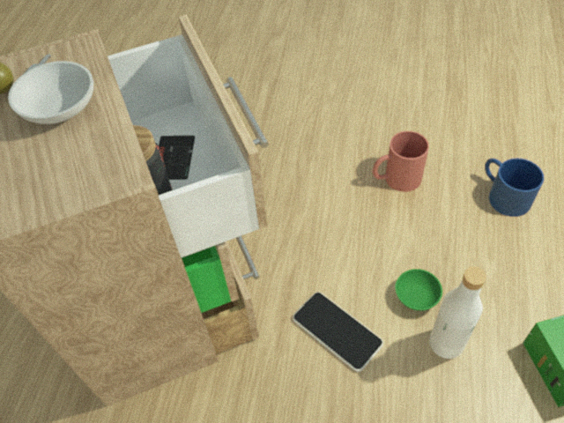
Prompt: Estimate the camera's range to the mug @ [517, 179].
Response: 119.2 cm.

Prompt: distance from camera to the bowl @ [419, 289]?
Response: 107.8 cm.

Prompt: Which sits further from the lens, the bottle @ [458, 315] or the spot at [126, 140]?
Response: The bottle @ [458, 315].

